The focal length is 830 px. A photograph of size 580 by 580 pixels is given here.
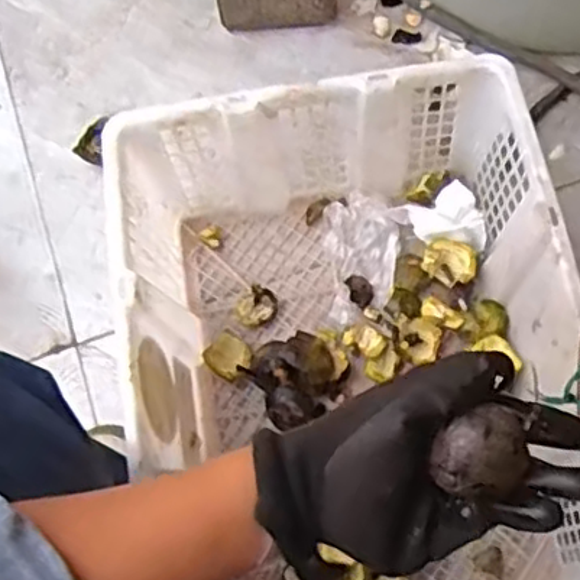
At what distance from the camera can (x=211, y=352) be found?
79.8cm

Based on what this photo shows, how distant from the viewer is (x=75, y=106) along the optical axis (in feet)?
2.98

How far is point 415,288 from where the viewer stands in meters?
0.79

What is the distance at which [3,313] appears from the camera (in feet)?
2.75

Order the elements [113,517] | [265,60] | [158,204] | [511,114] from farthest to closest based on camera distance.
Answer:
[265,60] → [158,204] → [511,114] → [113,517]

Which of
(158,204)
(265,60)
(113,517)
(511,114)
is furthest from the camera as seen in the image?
(265,60)

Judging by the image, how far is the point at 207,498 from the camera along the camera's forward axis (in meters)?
0.37

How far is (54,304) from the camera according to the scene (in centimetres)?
83.9

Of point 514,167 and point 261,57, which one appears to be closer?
point 514,167

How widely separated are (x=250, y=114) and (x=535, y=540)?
0.45m

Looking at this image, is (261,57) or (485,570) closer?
(485,570)

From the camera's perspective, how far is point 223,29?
92.1 cm

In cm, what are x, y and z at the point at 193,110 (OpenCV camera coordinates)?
(-8.0, -15.0, 71.3)

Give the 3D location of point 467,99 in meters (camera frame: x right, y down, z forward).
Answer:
(0.161, -0.172, 0.747)

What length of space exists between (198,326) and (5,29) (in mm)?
409

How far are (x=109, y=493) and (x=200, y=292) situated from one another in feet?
1.53

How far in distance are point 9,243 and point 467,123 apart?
47.2 centimetres

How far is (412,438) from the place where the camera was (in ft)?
1.25

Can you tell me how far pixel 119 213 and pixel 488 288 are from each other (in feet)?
1.12

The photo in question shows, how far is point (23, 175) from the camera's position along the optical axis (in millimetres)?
889

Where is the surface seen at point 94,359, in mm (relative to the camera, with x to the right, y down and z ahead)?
(-191, 69, 831)

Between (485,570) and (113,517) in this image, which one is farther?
(485,570)

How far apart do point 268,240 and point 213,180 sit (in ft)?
0.29
